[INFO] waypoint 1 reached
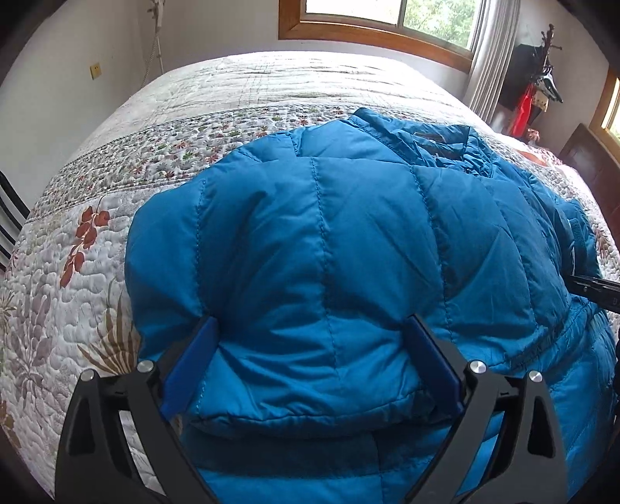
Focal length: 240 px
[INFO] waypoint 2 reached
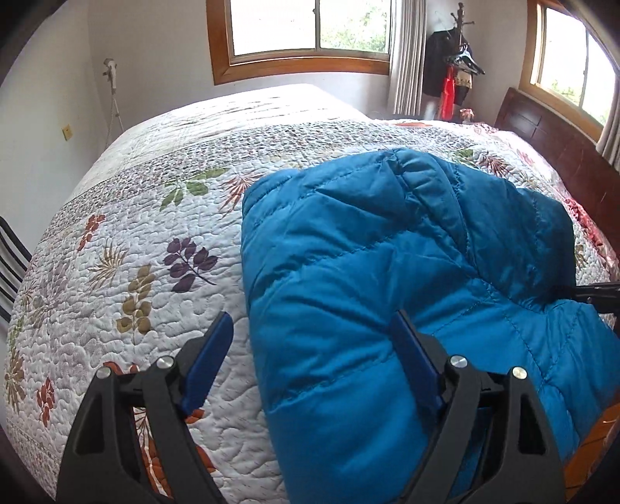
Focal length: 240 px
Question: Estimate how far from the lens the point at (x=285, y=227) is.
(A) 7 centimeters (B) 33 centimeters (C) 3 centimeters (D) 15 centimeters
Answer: (D)

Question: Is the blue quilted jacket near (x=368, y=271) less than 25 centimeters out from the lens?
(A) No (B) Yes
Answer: (B)

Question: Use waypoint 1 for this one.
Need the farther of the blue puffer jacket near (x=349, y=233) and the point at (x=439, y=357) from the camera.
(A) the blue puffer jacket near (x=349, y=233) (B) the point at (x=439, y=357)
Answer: (A)

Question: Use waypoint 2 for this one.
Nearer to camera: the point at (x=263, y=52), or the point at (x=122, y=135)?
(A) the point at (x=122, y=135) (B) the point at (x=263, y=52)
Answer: (A)

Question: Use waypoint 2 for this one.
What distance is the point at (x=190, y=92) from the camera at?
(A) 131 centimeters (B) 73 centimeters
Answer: (A)

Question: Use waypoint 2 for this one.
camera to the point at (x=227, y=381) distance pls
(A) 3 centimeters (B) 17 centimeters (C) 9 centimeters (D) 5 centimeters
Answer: (B)

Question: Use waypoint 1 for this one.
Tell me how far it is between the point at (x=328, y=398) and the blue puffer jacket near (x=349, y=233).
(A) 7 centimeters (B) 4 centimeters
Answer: (A)

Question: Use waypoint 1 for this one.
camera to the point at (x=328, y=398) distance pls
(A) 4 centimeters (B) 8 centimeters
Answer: (B)

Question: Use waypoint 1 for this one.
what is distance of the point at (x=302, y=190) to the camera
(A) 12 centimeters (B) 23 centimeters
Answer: (A)

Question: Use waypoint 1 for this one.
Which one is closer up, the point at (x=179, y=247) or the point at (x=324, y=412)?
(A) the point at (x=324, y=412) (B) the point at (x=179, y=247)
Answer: (A)

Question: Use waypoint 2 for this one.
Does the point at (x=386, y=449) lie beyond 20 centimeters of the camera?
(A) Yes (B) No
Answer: (B)

